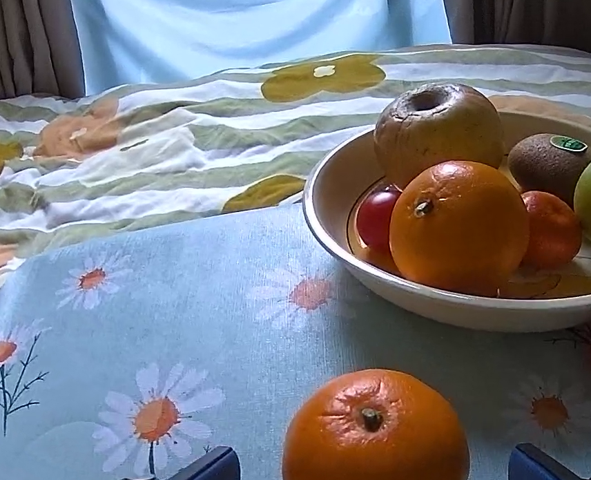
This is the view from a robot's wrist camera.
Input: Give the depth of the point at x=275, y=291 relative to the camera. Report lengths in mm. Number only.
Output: 261
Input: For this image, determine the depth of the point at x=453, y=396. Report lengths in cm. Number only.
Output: 18.7
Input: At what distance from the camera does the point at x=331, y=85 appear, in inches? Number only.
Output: 41.0
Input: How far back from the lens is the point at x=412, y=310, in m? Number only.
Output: 0.207
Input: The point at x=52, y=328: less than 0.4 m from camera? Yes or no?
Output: Yes
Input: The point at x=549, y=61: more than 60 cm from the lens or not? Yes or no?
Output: Yes
